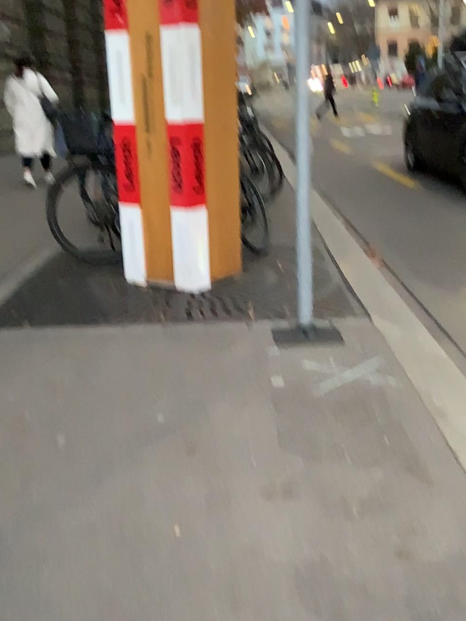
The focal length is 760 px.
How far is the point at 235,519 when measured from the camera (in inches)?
85.0

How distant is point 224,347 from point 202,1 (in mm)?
2112

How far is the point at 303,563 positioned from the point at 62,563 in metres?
0.63

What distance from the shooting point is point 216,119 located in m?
4.67

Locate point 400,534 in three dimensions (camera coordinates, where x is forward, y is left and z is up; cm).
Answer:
(207, -46, -61)

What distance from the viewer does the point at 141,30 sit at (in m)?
4.41

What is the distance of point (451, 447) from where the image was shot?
8.39 ft

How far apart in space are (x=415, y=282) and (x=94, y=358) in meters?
2.27

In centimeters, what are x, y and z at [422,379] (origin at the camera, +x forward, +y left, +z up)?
(323, -81, -29)

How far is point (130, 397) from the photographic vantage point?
10.1 ft

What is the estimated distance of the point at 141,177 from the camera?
4.64 metres

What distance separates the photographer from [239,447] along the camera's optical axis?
2599mm

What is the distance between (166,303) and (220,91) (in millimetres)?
1319

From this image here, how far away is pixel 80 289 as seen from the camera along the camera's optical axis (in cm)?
482

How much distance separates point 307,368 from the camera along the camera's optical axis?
334 centimetres

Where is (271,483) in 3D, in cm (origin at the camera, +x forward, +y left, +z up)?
(235, -12, -54)
